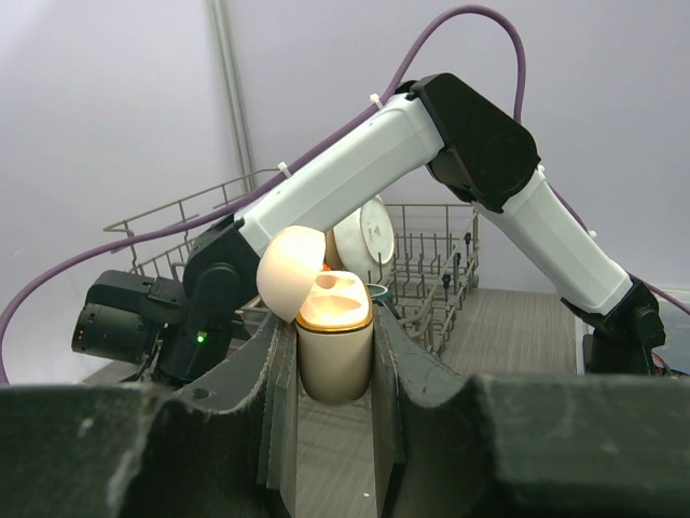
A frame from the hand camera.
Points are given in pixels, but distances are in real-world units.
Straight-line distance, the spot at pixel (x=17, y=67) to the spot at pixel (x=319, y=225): 57.2cm.
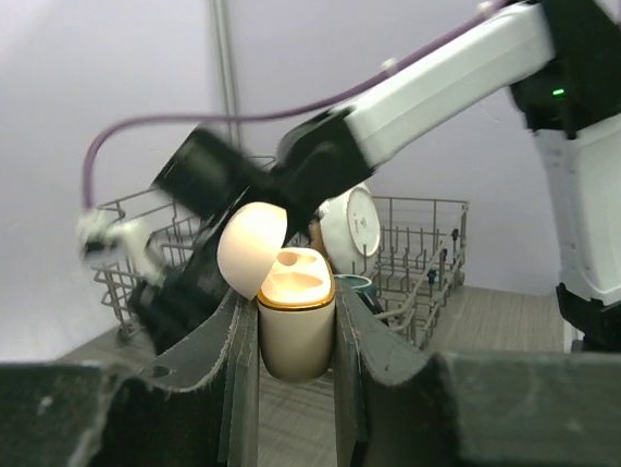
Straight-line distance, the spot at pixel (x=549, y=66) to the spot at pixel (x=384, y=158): 16.1cm.
